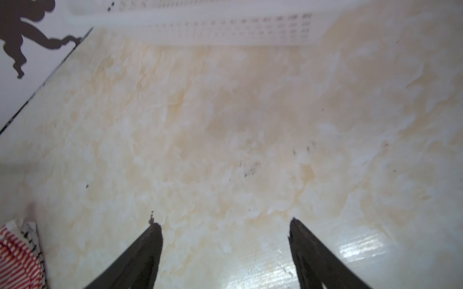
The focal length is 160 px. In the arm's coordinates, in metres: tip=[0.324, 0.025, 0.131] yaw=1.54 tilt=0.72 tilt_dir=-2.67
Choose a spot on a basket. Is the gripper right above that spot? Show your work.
Basket: at (161, 22)
Going straight down, the gripper lands at: (260, 194)
Error right in the picture: about -0.066 m
Error up in the picture: about 0.157 m
Picture right, in the arm's axes = (cos(yaw), sin(yaw)) = (cos(1.54), sin(1.54)) = (0.031, 1.000)
Picture up, in the arm's axes = (-sin(yaw), cos(yaw)) = (-1.000, 0.031)
Move = error right * picture right + error up * picture up = -0.066 * (0.031, 1.000) + 0.157 * (-1.000, 0.031) = (-0.159, -0.061) m
New position = tip + move = (0.324, 0.025) + (-0.159, -0.061) = (0.165, -0.036) m
Length of the move = sqrt((-0.159)^2 + (-0.061)^2) = 0.170 m
Lined up (within 0.02 m)? 0.170 >= 0.02, so no
